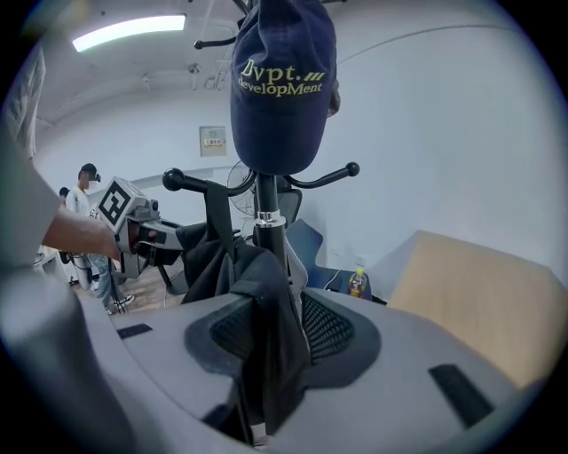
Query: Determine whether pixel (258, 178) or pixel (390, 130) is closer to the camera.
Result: pixel (258, 178)
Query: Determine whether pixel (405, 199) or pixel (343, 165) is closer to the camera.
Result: pixel (405, 199)
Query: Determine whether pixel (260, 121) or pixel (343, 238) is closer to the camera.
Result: pixel (260, 121)
